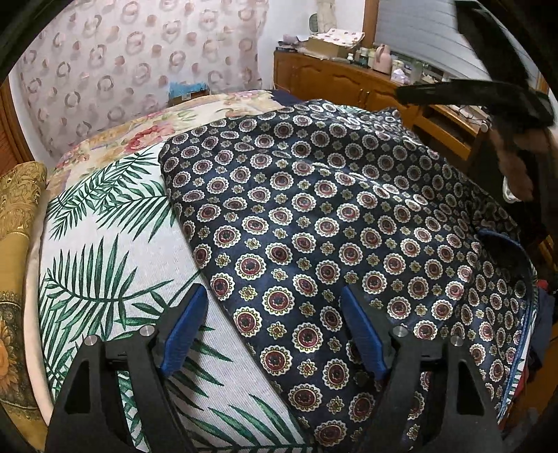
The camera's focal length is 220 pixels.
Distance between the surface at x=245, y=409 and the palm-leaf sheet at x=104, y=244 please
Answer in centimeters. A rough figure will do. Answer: 17 cm
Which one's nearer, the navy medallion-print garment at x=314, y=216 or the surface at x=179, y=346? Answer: the surface at x=179, y=346
